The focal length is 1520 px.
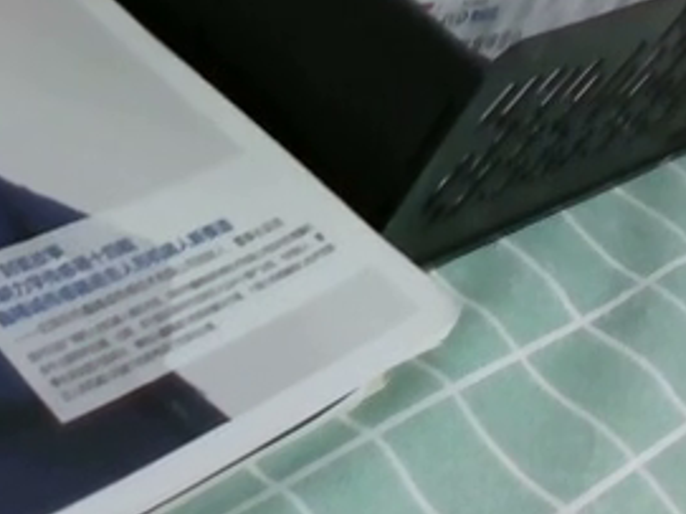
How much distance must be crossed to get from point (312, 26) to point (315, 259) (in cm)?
7.1

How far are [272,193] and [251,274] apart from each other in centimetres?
3.4

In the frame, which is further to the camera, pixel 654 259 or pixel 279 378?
pixel 654 259

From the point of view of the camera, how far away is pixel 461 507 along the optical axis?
0.420 metres

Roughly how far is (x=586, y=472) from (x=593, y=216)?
4.87 inches

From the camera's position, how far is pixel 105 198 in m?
0.379

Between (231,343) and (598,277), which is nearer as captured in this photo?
(231,343)

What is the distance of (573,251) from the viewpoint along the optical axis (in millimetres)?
529

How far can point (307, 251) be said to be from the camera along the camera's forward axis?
39.8cm

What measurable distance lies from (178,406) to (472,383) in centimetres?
14.0

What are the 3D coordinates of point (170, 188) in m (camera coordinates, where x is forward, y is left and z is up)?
(0.394, 0.044, 0.018)

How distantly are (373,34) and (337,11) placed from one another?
12 millimetres

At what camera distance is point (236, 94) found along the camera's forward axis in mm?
450

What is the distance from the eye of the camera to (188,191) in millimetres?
396

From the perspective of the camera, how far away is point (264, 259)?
1.274 feet

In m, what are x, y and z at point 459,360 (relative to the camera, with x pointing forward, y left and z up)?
(0.463, -0.034, -0.031)

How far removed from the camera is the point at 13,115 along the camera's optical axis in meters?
0.389

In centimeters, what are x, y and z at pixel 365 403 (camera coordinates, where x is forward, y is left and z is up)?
(43.0, -0.6, -4.1)

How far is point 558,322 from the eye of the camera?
49.8cm

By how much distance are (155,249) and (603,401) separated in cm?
17.0

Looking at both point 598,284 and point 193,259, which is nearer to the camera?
point 193,259
